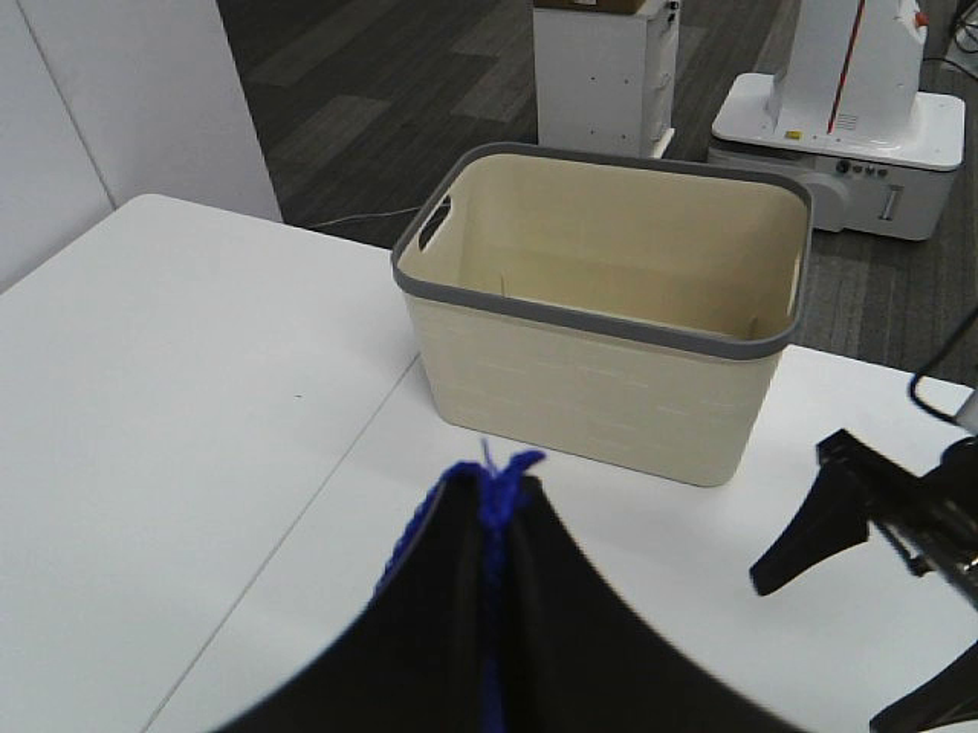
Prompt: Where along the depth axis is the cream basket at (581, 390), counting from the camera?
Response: 0.688 metres

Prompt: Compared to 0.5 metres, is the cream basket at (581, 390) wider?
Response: no

